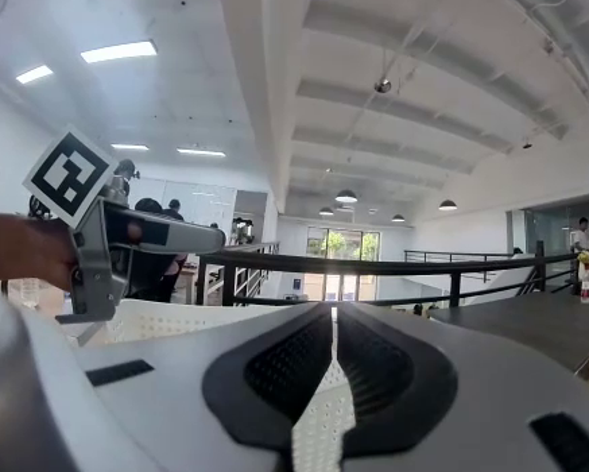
Q1. Is the camera closer to the surface at 360,26 than to the surface at 247,177? Yes or no?
A1. yes

Q2. Find the depth of the surface at 318,128. A rough figure will do. Tell me briefly.
A2. It's roughly 439 centimetres from the lens.

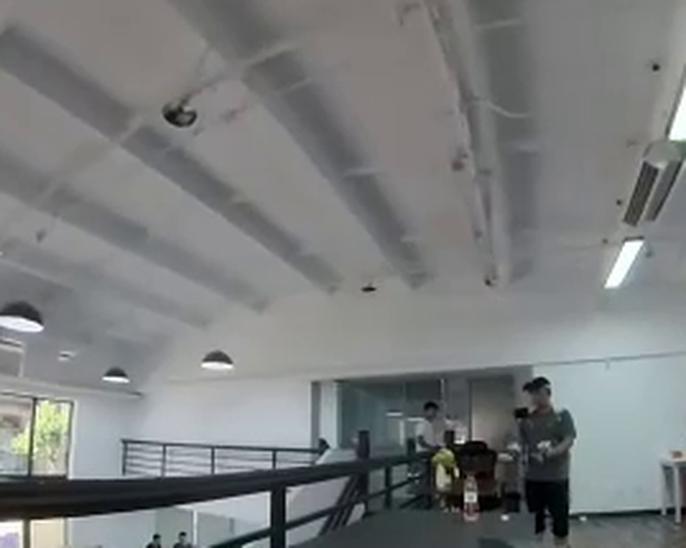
Q3. Is the camera closer to the surface at 136,358 than to the surface at 274,248? Yes or no?
A3. no

Q4. Find the depth of the surface at 59,500. A rough figure will do. Tell me briefly.
A4. It's roughly 64 centimetres from the lens.

